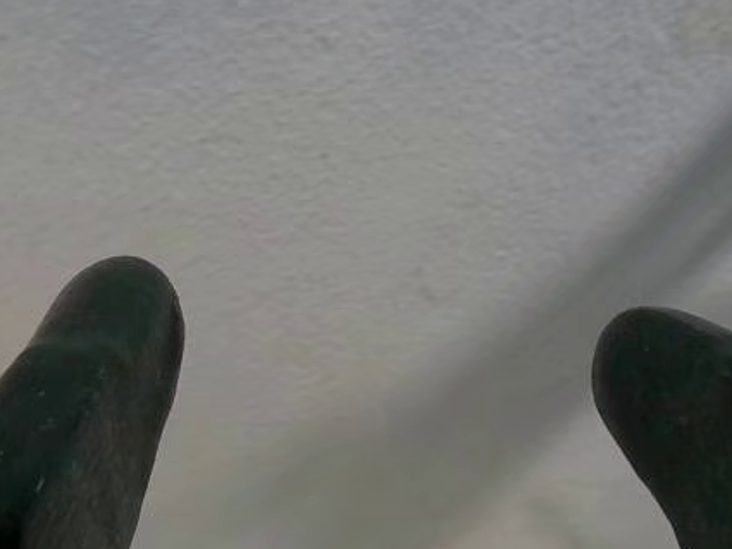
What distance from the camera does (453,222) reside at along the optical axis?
0.211m

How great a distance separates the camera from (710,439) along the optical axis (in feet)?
0.259

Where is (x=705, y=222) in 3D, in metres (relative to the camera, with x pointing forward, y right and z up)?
(0.231, 0.111, 0.017)

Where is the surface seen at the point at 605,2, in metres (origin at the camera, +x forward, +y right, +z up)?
(0.170, 0.058, 0.066)

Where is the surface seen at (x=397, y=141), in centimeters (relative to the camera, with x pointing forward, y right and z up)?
(18.7, 0.8, 3.5)

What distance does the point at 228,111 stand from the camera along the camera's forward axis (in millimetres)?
172

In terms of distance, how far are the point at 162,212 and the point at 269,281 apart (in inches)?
1.59

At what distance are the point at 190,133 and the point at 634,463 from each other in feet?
0.418

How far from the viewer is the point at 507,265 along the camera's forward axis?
0.228 meters

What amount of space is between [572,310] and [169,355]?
0.609ft

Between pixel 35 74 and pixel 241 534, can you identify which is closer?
pixel 35 74

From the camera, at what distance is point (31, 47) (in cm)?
15.2

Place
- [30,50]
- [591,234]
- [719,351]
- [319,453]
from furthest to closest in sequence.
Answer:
[319,453], [591,234], [30,50], [719,351]

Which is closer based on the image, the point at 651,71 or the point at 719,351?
the point at 719,351

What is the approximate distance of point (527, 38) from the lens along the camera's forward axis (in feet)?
0.567

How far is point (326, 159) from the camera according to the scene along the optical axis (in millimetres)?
187

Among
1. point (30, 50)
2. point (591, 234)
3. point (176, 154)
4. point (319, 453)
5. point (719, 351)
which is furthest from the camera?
point (319, 453)

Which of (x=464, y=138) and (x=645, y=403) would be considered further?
(x=464, y=138)

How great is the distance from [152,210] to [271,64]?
0.172ft

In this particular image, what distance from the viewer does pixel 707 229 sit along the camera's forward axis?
9.19 inches

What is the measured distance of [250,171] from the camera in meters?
0.185

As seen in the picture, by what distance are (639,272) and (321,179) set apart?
0.121 metres
